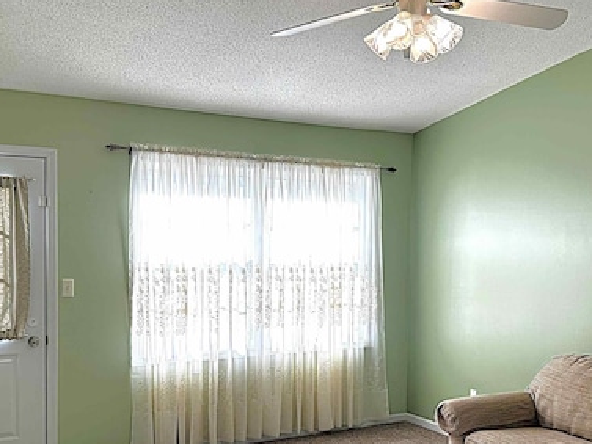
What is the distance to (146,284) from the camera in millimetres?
5089

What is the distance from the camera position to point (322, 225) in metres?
5.77

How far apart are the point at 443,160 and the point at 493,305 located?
1297mm

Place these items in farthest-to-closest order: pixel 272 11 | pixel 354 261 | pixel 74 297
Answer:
1. pixel 354 261
2. pixel 74 297
3. pixel 272 11

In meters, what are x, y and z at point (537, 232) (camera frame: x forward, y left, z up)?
(4.92, -1.67, -0.07)

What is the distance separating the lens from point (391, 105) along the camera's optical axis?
5501 millimetres

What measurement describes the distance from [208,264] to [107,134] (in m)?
1.12

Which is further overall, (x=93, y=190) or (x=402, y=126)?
(x=402, y=126)

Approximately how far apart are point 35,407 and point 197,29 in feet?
8.70

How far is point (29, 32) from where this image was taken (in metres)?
4.02

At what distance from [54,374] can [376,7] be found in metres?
3.34

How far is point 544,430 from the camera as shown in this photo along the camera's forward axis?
3993 millimetres

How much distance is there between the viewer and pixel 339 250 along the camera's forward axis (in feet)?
19.1

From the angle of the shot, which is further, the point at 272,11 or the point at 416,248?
the point at 416,248

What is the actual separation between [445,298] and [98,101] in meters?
3.02

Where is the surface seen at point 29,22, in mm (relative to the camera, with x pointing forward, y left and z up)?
(3904, 1354, 1009)

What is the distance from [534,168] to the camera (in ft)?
16.3

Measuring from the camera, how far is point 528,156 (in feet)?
16.5

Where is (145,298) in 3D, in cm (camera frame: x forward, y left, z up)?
(508, 104, -54)

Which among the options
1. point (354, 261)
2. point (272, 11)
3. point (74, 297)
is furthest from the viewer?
point (354, 261)

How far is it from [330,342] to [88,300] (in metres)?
1.89

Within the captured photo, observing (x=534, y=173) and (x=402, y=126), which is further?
(x=402, y=126)

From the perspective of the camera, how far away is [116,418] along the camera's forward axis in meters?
5.05
